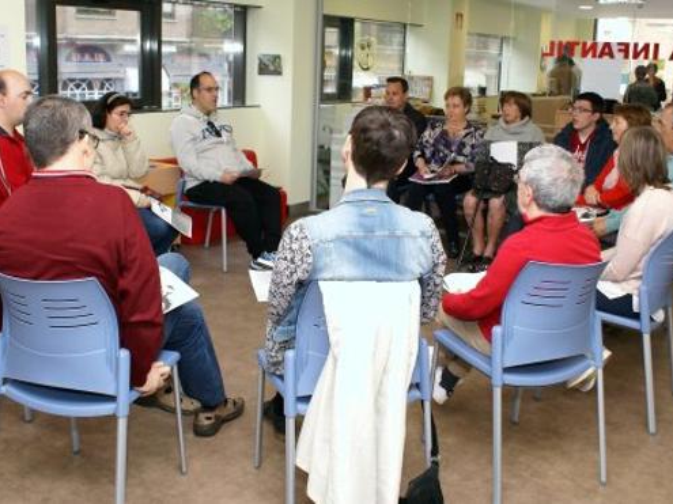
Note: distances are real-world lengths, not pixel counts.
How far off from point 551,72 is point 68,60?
352cm

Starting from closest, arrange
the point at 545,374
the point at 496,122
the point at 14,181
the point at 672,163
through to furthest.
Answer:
the point at 545,374 → the point at 14,181 → the point at 672,163 → the point at 496,122

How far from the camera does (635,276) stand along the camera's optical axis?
3.57m

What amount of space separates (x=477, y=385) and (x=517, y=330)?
1.16 m

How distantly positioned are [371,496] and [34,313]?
1.07 m

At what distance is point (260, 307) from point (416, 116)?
2425 mm

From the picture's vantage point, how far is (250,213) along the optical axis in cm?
548

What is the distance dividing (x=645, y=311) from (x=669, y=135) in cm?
157

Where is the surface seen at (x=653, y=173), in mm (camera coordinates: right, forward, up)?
(1352, 3641, 337)

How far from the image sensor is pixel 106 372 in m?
2.37

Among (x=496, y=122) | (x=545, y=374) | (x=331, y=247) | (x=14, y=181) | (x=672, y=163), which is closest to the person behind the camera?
(x=331, y=247)

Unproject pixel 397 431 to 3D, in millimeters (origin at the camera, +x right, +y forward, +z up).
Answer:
(172, 2379, -505)

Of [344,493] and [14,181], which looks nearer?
[344,493]

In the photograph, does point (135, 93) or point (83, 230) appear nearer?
point (83, 230)

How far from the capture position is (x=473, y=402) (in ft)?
12.0

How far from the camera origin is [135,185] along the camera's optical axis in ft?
16.7

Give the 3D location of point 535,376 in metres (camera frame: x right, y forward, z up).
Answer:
(0.66, 2.81, -0.41)

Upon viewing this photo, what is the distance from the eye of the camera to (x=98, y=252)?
90.8 inches

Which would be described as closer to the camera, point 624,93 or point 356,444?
point 356,444

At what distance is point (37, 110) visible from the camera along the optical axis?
2377 millimetres

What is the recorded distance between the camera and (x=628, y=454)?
10.7 feet

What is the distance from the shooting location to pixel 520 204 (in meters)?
2.93

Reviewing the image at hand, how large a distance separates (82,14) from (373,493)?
4427 millimetres
